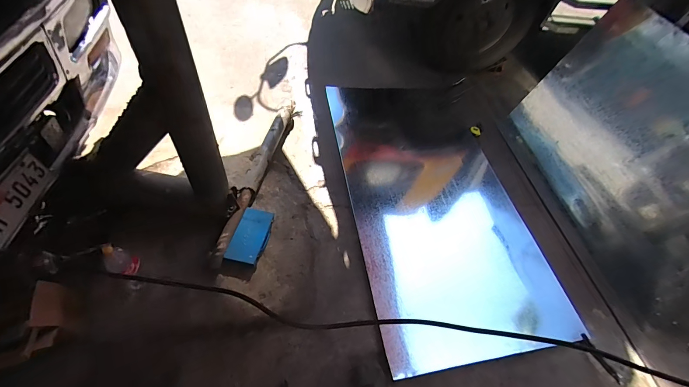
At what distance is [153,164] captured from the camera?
178.0cm

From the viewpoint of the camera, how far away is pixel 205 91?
2059mm

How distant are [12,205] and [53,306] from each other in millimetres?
381

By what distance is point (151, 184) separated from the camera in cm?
142.1

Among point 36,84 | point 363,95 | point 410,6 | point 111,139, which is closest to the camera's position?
point 36,84

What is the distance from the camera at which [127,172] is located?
1.38 metres

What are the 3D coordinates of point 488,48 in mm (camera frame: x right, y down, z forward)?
(1039, -1045, 2278)

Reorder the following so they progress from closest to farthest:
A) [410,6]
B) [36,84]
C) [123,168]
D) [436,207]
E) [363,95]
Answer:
[36,84] → [123,168] → [436,207] → [410,6] → [363,95]

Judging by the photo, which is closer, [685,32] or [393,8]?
[685,32]

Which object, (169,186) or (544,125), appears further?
(544,125)

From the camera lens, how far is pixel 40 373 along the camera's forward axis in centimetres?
103.1

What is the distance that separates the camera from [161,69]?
97.2 cm

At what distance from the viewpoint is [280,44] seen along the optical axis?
8.018ft

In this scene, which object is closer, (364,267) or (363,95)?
(364,267)

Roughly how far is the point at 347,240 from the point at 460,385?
2.626ft

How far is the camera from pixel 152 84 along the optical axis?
1032 millimetres

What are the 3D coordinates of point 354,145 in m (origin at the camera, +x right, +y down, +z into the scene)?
(0.089, -0.434, 2.865)

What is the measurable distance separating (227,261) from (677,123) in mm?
1920

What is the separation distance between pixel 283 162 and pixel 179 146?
2.316 ft

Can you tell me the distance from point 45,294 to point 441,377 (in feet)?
4.97

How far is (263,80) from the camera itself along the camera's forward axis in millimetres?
2210

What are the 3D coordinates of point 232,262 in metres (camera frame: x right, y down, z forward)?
(-0.513, 0.315, 1.445)

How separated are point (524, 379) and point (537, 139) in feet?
4.86
